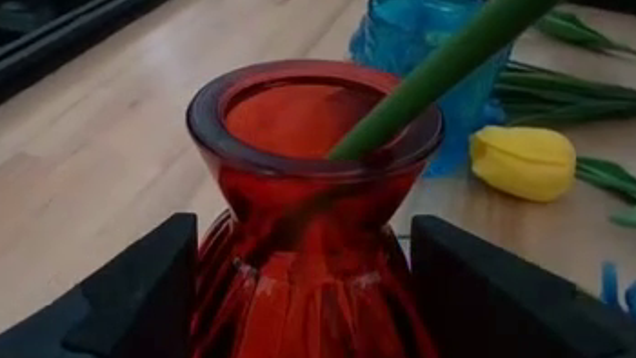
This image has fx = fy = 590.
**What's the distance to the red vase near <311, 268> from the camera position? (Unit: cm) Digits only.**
8.9

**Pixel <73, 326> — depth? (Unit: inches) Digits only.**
2.5

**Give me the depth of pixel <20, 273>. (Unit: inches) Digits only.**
8.6

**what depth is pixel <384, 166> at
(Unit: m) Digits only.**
0.082

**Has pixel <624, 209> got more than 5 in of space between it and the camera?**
Yes

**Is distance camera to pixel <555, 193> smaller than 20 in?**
Yes

